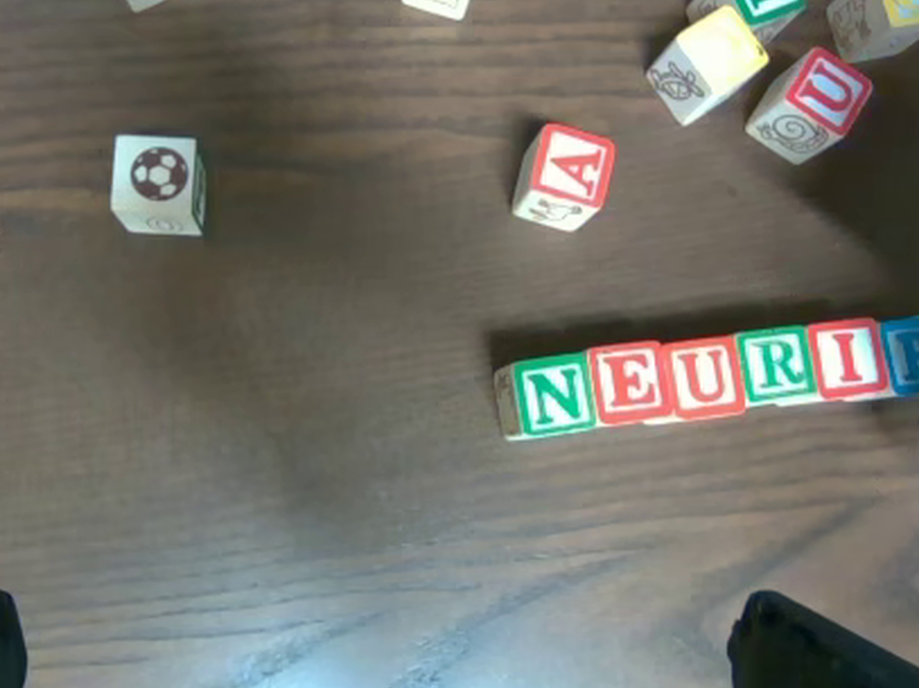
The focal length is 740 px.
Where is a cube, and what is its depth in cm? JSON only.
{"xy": [714, 57], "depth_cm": 29.4}
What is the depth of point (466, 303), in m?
0.308
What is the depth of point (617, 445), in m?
0.306
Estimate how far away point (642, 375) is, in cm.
27.7
